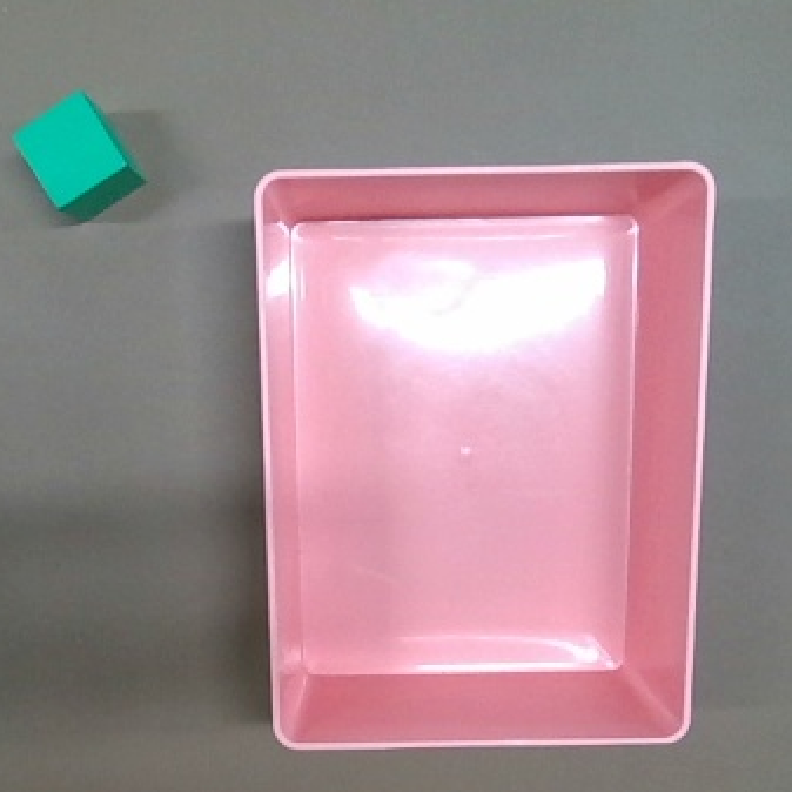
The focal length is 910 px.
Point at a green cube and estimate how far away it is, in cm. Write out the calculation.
Pixel: (78, 160)
Edge pixels: (41, 182), (116, 133)
Span in the image = sqrt((116 - 41)^2 + (182 - 133)^2) = 90 px
Physical span ≈ 5.2 cm
Distance = focal length * physical span / span in the image = 910 * 5.2 / 90 = 52.6 cm
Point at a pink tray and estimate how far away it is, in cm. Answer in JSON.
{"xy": [485, 337], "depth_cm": 58.2}
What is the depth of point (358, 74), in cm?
55.5
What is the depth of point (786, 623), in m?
0.614
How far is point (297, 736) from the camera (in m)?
0.539
